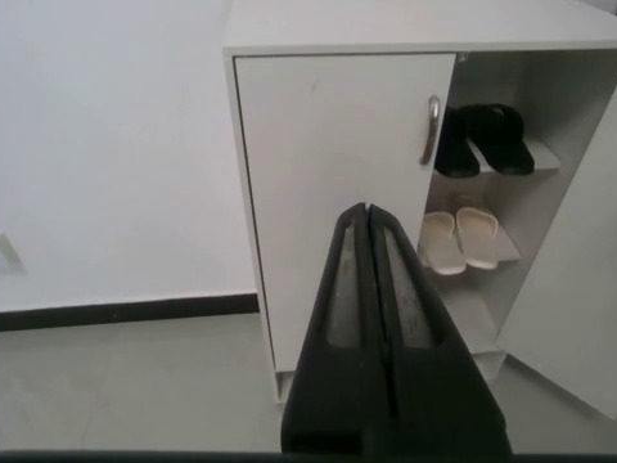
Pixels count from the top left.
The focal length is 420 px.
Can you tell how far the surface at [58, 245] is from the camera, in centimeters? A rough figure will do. 94 centimeters
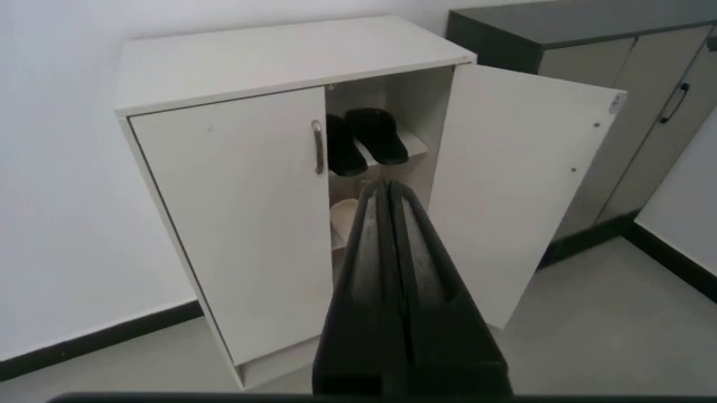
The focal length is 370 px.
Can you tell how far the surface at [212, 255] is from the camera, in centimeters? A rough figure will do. 58 centimeters
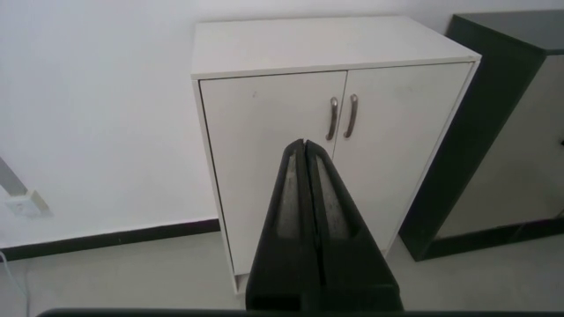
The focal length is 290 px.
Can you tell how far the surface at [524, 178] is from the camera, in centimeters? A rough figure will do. 84 centimeters
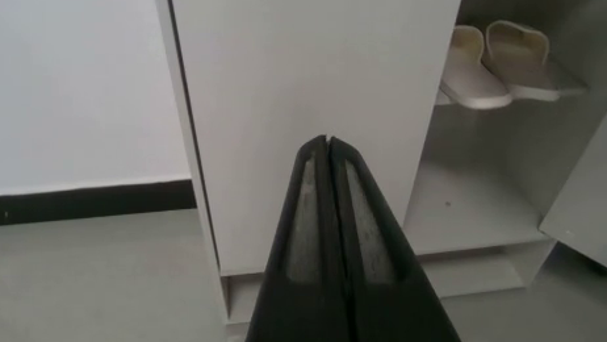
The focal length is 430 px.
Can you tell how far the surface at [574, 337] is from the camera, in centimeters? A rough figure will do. 69 centimeters
